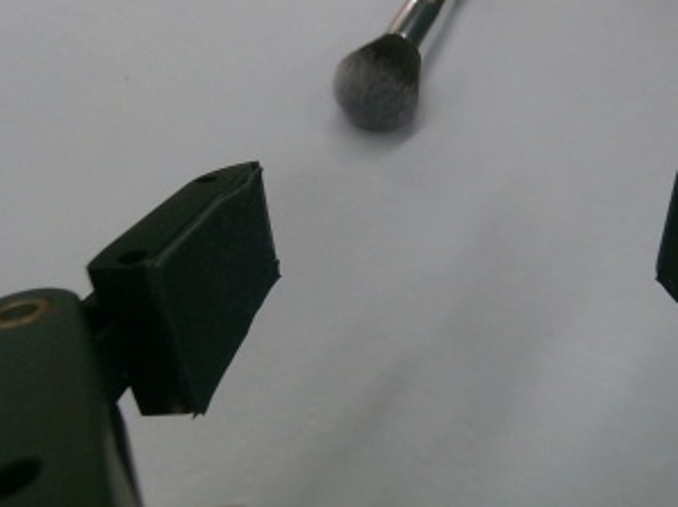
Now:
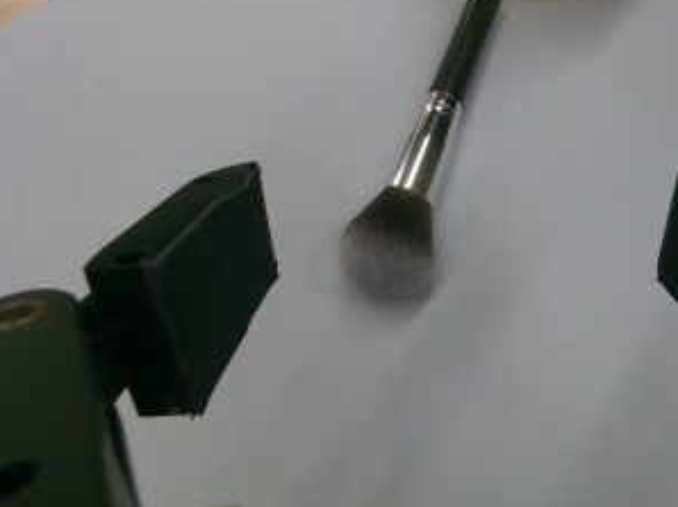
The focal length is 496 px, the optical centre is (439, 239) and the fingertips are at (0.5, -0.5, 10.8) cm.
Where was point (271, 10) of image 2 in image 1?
out of view
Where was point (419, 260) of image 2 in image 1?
[403, 86]
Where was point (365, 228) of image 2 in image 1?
[357, 55]
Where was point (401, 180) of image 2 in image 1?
[397, 31]
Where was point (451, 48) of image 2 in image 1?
out of view
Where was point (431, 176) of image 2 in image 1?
[423, 36]
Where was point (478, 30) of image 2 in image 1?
out of view
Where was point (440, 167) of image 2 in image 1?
[432, 34]
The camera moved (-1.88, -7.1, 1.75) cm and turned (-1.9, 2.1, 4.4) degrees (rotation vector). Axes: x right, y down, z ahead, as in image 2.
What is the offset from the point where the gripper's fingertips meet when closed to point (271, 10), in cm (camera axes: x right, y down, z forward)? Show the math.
Same point in image 1: out of view, so can't triangulate
Depth ≈ 25.2 cm
Right of the camera ≈ -8.6 cm
Down from the camera ≈ -11.8 cm
Offset = (right, down, depth) − fingertips = (-8.6, -11.8, 25.2) − (0.5, -0.5, 10.8) = (-9.1, -11.3, 14.4) cm
Would the fingertips close on that exact spot? no
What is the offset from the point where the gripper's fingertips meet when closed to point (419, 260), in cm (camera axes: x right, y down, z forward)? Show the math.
Same point in image 1: (403, 86)
Lens distortion: small
Corrected for the turn = (403, 86) rotated by (1.9, -2.1, -4.4) degrees = (372, 71)
Parallax in y = 71 − 260 = -189 px
Pixels from centre = 71 − 239 = -168 px
Depth = (focal length × move down − pixels from centre × move ahead) ÷ parallax = (496 × (-7.1) − (-168) × 1.75) ÷ (-189) = (-3521.6 − (-294)) ÷ (-189) = -3227.6 ÷ (-189) = 17.1 cm
Right of the camera = (x − centre x) × depth ÷ focal length = (419 − 439) × 17.1 ÷ 496 = -0.7 cm
Down from the camera = (y − centre y) × depth ÷ focal length = (260 − 239) × 17.1 ÷ 496 = 0.7 cm
Offset = (right, down, depth) − fingertips = (-0.7, 0.7, 17.1) − (0.5, -0.5, 10.8) = (-1.2, 1.2, 6.3) cm
Would the fingertips close on that exact spot? no
